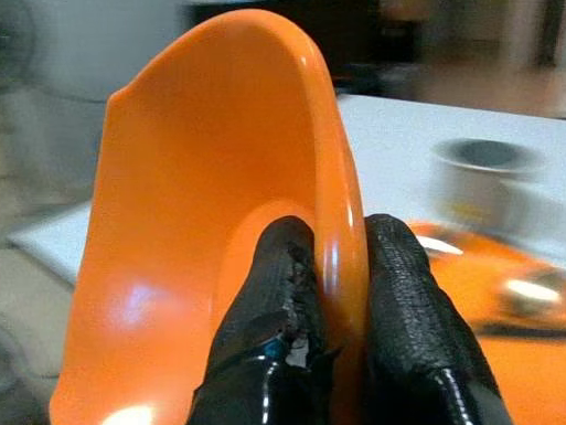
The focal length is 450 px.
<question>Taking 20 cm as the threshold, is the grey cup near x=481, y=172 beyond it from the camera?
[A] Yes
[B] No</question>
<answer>[A]</answer>
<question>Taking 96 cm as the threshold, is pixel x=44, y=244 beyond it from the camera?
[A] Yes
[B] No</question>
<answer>[B]</answer>
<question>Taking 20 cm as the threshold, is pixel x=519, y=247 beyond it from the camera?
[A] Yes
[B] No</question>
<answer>[A]</answer>
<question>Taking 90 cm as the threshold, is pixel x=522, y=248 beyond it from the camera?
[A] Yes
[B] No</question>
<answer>[B]</answer>
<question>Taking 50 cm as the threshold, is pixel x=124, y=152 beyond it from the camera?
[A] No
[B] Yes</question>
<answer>[A]</answer>
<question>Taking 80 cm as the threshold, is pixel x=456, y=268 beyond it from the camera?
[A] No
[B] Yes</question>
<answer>[A]</answer>
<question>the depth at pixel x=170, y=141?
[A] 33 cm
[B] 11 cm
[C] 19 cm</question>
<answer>[C]</answer>
